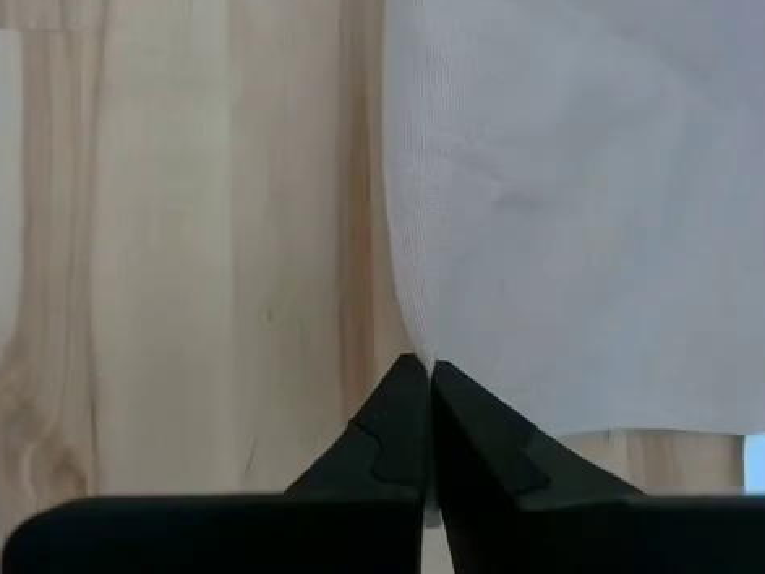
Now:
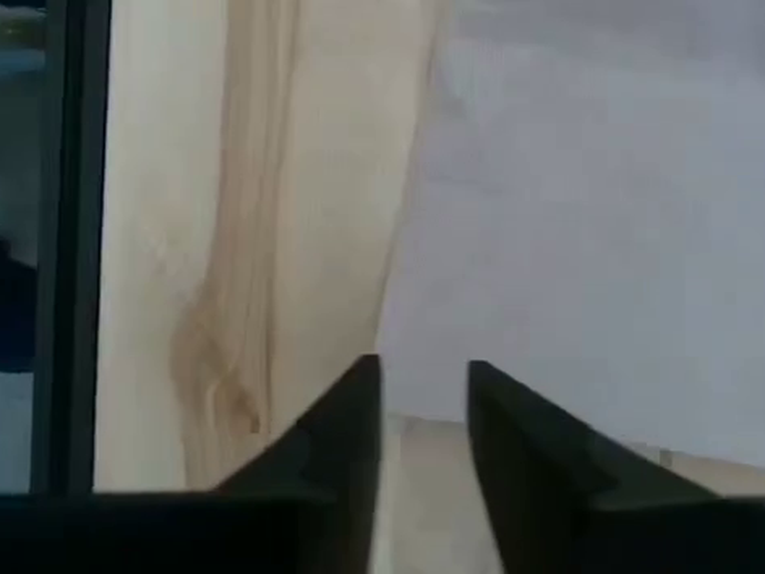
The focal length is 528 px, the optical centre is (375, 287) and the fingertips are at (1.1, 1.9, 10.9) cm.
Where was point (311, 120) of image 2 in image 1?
[124, 162]
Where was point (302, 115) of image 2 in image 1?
[113, 157]
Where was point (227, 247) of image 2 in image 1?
[37, 298]
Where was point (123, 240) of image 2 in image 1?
out of view
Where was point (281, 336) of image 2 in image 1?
[105, 384]
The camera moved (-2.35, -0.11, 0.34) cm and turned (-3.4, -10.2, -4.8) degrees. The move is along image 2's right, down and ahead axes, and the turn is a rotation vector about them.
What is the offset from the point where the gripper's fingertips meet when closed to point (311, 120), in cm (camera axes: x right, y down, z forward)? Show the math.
In image 1: (124, 162)
Lens distortion: small
Corrected for the turn = (124, 162) rotated by (3.4, 10.2, 4.8) degrees = (240, 121)
Shift in x = 240 - 311 = -71 px
Pixels from centre = 240 - 375 = -135 px
Depth = (focal length * move right - pixels from centre * move ahead) / shift = (528 * (-2.35) - (-135) * 0.34) / (-71) = (-1240.8 - (-45.9)) / (-71) = -1194.9 / (-71) = 16.8 cm
Right of the camera = (x - centre x) * depth / focal length = (311 - 375) * 16.8 / 528 = -2.0 cm
Down from the camera = (y - centre y) * depth / focal length = (120 - 287) * 16.8 / 528 = -5.3 cm
Offset = (right, down, depth) - fingertips = (-2.0, -5.3, 16.8) - (1.1, 1.9, 10.9) = (-3.1, -7.2, 5.9) cm
Between the fingers? no
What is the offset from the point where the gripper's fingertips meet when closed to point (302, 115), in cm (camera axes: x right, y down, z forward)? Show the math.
In image 1: (113, 157)
Lens distortion: small
Corrected for the turn = (113, 157) rotated by (3.4, 10.2, 4.8) degrees = (230, 116)
Shift in x = 230 - 302 = -72 px
Pixels from centre = 230 - 375 = -145 px
Depth = (focal length * move right - pixels from centre * move ahead) / shift = (528 * (-2.35) - (-145) * 0.34) / (-72) = (-1240.8 - (-49.3)) / (-72) = -1191.5 / (-72) = 16.5 cm
Right of the camera = (x - centre x) * depth / focal length = (302 - 375) * 16.5 / 528 = -2.3 cm
Down from the camera = (y - centre y) * depth / focal length = (115 - 287) * 16.5 / 528 = -5.4 cm
Offset = (right, down, depth) - fingertips = (-2.3, -5.4, 16.5) - (1.1, 1.9, 10.9) = (-3.4, -7.3, 5.6) cm
Between the fingers? no
